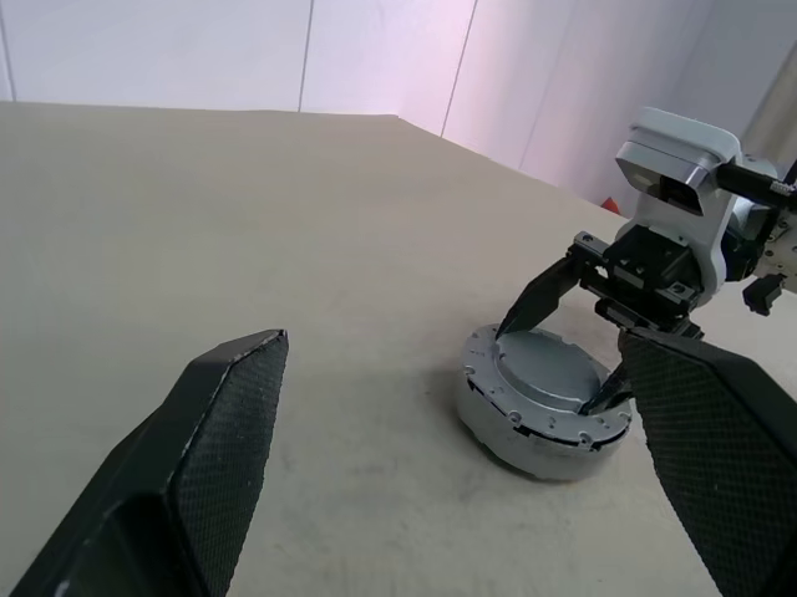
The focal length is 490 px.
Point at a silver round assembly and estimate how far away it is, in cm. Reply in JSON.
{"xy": [527, 384], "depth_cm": 24.7}
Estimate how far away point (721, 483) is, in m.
0.071
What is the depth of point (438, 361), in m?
0.321
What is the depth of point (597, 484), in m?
0.265
